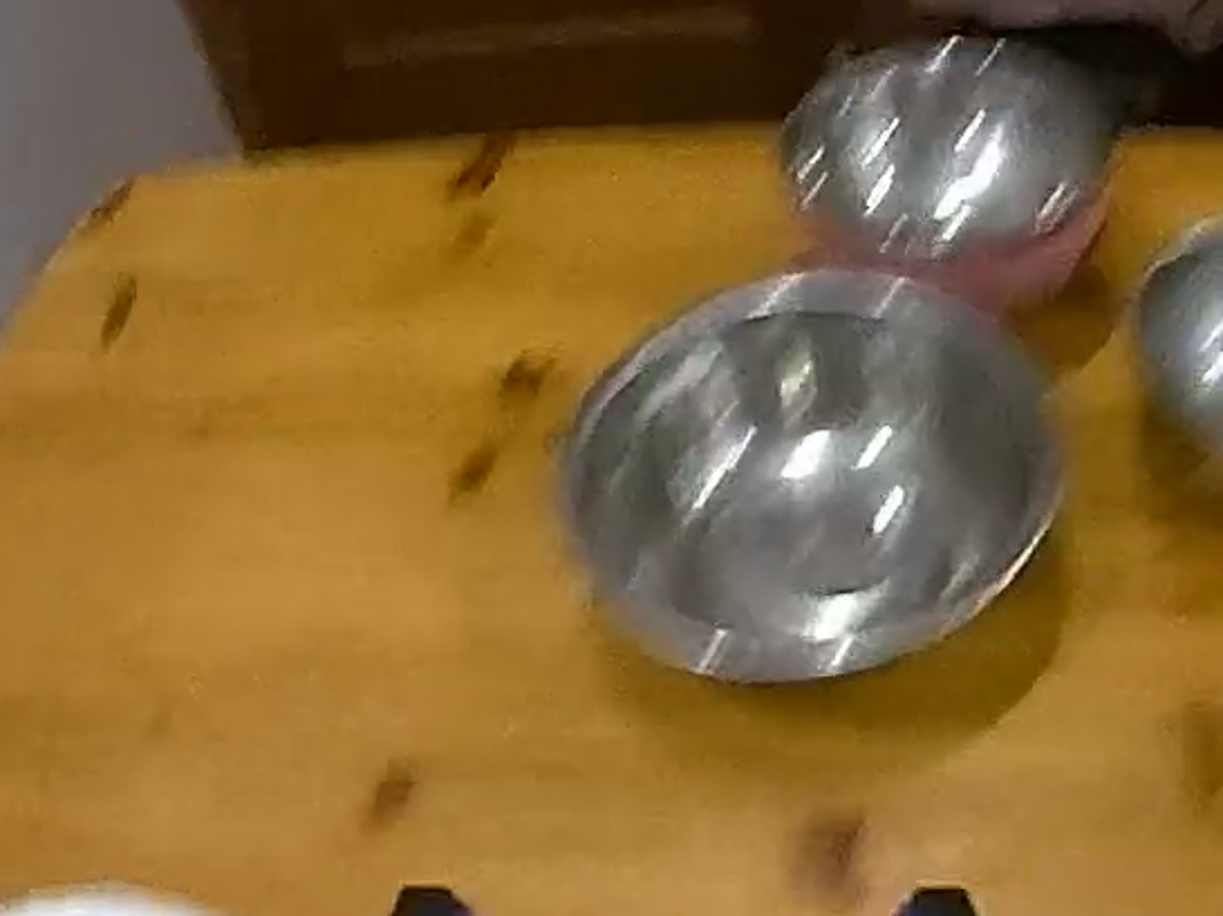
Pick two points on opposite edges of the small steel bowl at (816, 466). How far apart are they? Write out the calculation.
Physical size ≈ 14.7 cm
Edges: (578, 553), (1043, 398)
Size in the image = √((1043 - 578)² + (553 - 398)²) = 490 px
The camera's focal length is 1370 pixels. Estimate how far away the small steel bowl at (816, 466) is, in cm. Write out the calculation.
Distance from the camera = focal length · physical size / size in the image = 1370 · 14.7 / 490 = 41.1 cm
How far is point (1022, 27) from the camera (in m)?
1.034
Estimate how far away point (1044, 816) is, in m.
0.369
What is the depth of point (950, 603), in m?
0.360
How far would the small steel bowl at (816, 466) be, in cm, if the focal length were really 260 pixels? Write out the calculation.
Distance from the camera = focal length · physical size / size in the image = 260 · 14.7 / 490 = 7.8 cm
